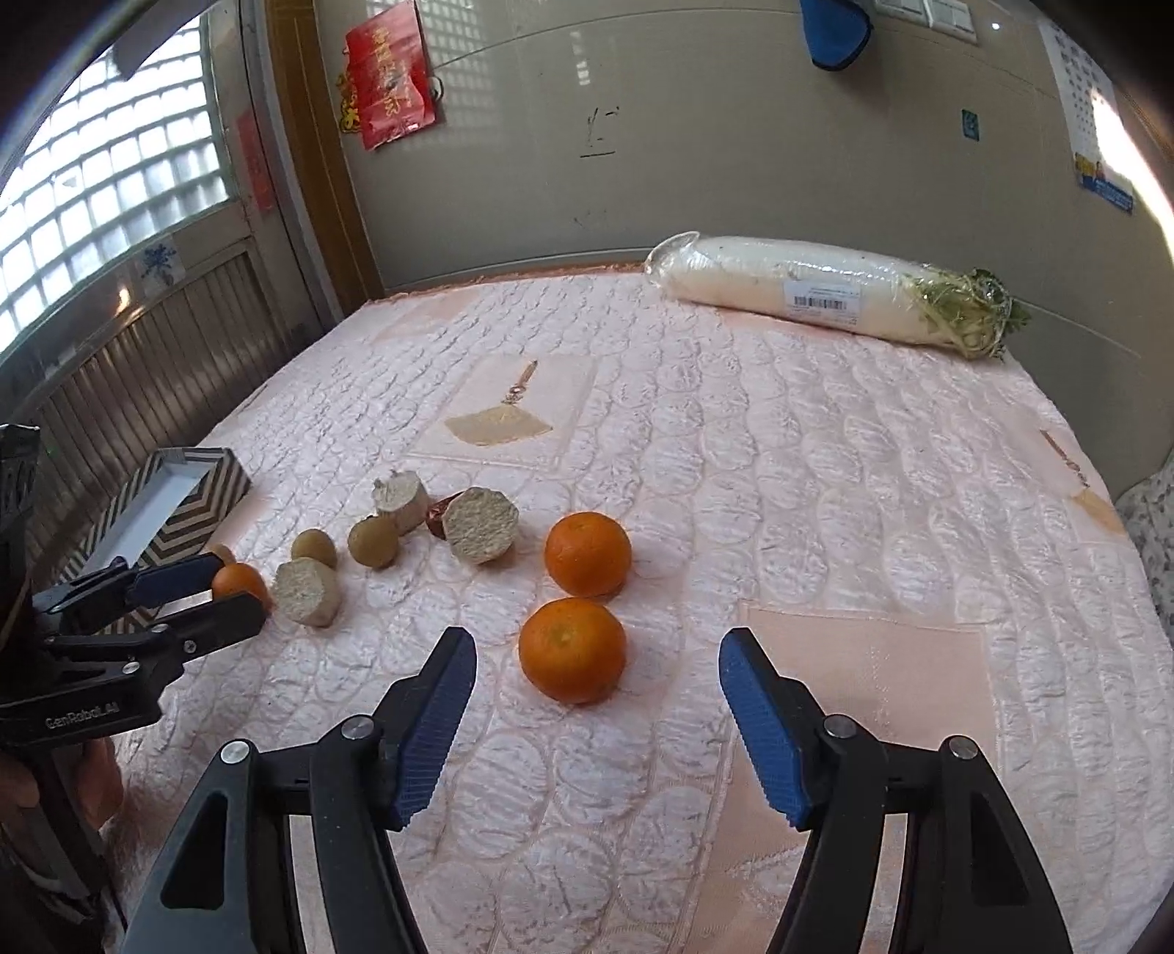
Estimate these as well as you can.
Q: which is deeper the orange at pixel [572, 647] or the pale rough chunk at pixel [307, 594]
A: pale rough chunk
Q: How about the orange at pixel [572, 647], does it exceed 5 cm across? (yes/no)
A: no
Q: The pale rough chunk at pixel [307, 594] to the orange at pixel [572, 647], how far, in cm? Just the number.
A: 12.5
